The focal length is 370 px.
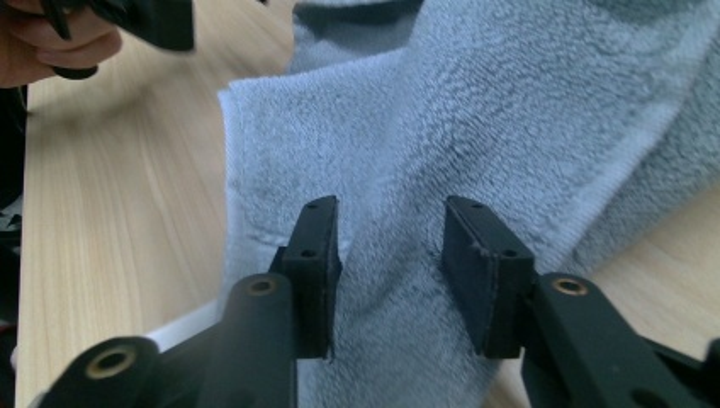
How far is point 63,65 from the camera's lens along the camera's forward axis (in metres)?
0.238

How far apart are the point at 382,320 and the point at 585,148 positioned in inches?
3.62

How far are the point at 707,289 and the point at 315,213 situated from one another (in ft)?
0.445

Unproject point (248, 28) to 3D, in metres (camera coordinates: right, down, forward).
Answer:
(-0.084, -0.133, 0.278)

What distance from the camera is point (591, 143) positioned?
0.128 m

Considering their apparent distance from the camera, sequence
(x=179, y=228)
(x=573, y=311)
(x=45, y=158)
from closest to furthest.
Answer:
(x=573, y=311), (x=179, y=228), (x=45, y=158)

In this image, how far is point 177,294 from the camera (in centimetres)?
16.1

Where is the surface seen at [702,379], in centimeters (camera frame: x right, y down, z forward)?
(5.7, 2.9, 6.2)

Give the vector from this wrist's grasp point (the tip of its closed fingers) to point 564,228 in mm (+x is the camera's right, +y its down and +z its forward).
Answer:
(54, 1, 1)

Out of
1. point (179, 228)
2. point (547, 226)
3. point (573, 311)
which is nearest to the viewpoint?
point (573, 311)

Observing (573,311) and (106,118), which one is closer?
(573,311)

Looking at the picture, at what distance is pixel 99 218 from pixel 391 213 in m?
0.176

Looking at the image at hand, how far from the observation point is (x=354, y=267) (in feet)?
0.376

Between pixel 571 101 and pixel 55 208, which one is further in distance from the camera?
pixel 55 208

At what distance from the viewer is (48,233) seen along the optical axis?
208 millimetres

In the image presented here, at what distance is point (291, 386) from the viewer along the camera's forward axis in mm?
51

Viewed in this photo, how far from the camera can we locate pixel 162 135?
9.14 inches

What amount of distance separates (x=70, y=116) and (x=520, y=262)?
0.330 m

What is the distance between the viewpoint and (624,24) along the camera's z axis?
124mm

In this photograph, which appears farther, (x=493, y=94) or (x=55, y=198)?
(x=55, y=198)

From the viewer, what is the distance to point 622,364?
0.052 m

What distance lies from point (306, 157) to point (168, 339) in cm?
10.1

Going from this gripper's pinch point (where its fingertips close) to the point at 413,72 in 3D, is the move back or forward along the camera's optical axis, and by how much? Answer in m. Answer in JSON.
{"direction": "forward", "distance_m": 0.026}

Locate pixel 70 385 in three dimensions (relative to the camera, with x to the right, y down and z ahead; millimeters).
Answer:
(-42, 26, 53)

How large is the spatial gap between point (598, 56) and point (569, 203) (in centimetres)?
5.2

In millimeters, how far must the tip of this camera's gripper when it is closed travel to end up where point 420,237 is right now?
16

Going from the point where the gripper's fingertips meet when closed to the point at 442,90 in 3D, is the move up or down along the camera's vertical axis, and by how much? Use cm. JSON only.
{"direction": "up", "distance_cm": 4.5}
